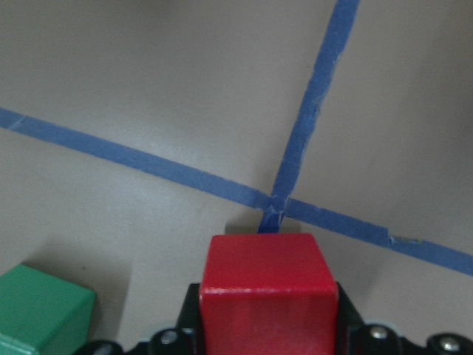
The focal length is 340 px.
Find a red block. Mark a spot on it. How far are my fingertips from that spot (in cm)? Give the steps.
Where the fingertips would meet: pixel (263, 301), depth ≈ 16.0 cm
Red block: pixel (270, 291), depth ≈ 12.2 cm
Forward = object depth − fingertip depth = 12.2 − 16.0 = -3.8 cm
Right of the fingertips ≈ 0.0 cm
Down from the fingertips ≈ -1.7 cm
Straight-line distance = √(forward² + right² + down²) = √((-3.8)² + 0.0² + (-1.7)²) = 4.2 cm
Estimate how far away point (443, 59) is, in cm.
14.4
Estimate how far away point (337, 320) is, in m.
0.128
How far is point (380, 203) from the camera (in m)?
0.162
